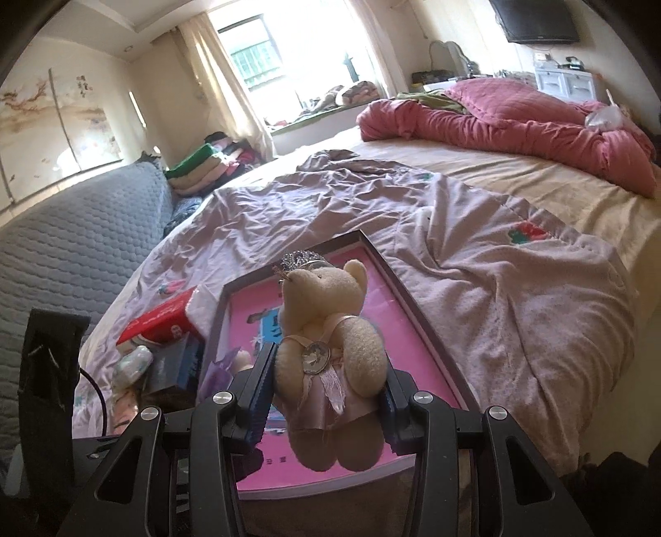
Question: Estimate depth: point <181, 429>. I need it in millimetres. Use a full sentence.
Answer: Relative to the camera, point <181, 429> sits at a depth of 62 mm.

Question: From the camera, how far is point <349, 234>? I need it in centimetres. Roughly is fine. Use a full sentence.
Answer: The range from the camera to point <349, 234> is 36 cm.

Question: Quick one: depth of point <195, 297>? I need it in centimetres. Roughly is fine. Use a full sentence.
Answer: Point <195, 297> has a depth from the camera of 29 cm.

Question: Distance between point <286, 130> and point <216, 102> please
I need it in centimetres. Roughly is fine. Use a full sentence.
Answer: A string stretched from point <286, 130> to point <216, 102> would measure 90 cm.

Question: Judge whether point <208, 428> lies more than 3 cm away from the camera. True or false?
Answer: True.

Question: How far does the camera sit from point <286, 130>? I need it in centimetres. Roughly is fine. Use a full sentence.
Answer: The range from the camera to point <286, 130> is 257 cm.

